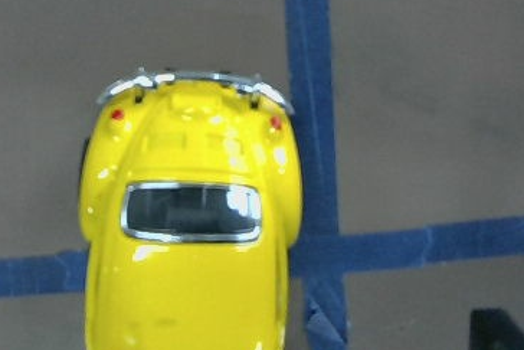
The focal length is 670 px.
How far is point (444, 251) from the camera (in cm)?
16.5
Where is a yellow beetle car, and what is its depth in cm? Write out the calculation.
Location: (192, 193)
Opposite edges: (90, 253), (287, 257)
Size in pixels = √((287 - 90)² + (257 - 253)²) = 197 px
Real size ≈ 3.8 cm
Depth = focal length · real size / size in pixels = 670 · 3.8 / 197 = 12.9 cm
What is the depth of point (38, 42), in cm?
15.1
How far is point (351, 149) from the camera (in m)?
0.159
